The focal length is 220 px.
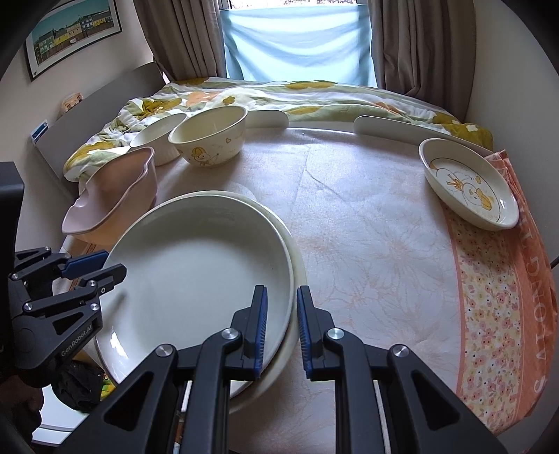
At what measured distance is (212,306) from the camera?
148mm

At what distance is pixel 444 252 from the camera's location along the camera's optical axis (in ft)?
0.53

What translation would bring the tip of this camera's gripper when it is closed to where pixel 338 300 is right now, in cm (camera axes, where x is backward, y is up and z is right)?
(-2.4, -1.1, 4.3)

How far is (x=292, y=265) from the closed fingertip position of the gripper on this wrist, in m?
0.02

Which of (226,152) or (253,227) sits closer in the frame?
(253,227)

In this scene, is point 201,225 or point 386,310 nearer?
point 386,310

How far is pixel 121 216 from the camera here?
0.17 metres

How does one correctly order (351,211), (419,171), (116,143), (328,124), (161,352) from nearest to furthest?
(161,352) < (351,211) < (419,171) < (328,124) < (116,143)

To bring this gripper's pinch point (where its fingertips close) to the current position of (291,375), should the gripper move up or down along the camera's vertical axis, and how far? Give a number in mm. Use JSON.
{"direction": "down", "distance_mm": 58}

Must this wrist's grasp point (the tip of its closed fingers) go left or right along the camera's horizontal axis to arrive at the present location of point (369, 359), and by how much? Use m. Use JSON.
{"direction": "right", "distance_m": 0.032}

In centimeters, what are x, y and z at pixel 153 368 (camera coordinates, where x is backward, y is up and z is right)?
(-5.3, -4.5, -4.3)

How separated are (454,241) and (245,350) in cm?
21.6

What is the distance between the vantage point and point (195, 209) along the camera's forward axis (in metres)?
0.18

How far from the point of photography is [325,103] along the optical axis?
75.6 centimetres

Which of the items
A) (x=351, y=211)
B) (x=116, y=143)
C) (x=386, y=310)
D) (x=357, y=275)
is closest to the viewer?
(x=386, y=310)

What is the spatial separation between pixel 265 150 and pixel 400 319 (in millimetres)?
257

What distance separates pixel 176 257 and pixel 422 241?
0.750 feet

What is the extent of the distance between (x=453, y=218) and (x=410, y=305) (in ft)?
0.41

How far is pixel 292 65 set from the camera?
1079 millimetres

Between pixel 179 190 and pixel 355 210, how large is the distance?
0.21 metres

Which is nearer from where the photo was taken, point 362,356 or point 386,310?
point 362,356

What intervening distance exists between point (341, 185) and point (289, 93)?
2.907 ft

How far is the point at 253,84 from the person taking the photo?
1.06 metres

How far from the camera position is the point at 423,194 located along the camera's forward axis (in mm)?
205

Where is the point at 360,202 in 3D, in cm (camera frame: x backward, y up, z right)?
(-20.6, 3.6, 8.1)

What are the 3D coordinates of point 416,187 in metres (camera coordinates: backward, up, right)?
(-0.213, 0.060, 0.162)

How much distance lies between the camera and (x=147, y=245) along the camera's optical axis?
6.80 inches
